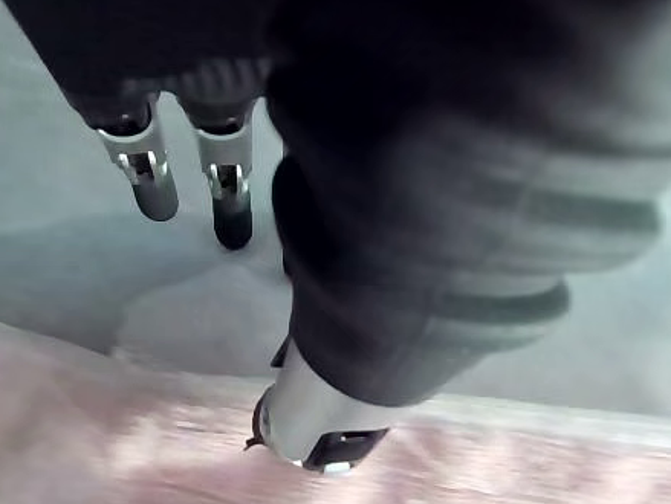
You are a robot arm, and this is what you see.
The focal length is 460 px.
[request] Any idea how far the surface at (66, 437) is from the surface at (20, 445), in millimeters?
[reply] 12 mm
[request] Identify whichever of the surface at (173, 492) and the surface at (434, 92) lies farther from the camera.
[reply] the surface at (173, 492)
[request] Depth to the surface at (115, 142), please. (Unit: millimeters)
[reply] 117 mm
[request] Camera distance of the surface at (320, 361), in millimeters?
[reply] 69 mm
